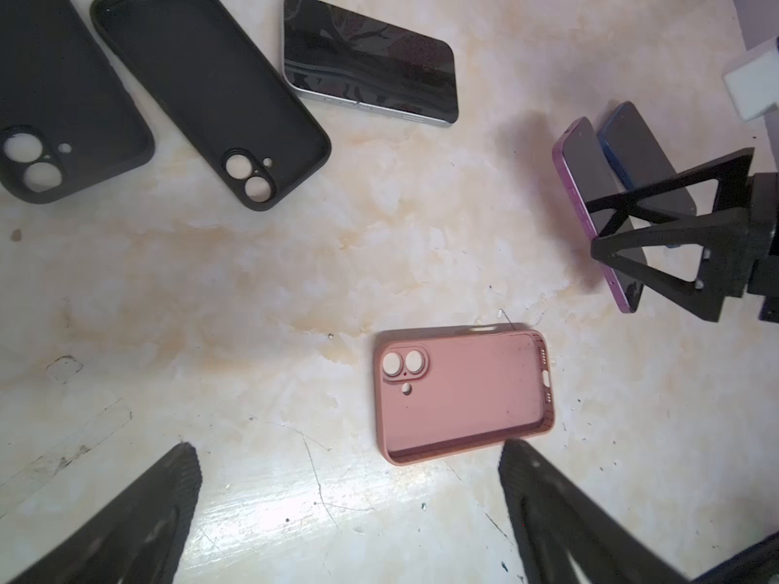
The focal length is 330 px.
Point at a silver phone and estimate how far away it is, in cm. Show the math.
Pixel: (370, 61)
Edges: (282, 42), (456, 79)
Size in pixels = sqrt((456 - 282)^2 + (79 - 42)^2) = 178 px
True size: about 14.4 cm
Depth = focal length * true size / size in pixels = 330 * 14.4 / 178 = 26.7 cm
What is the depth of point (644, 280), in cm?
23.3
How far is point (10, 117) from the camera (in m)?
0.17
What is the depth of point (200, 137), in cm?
20.4
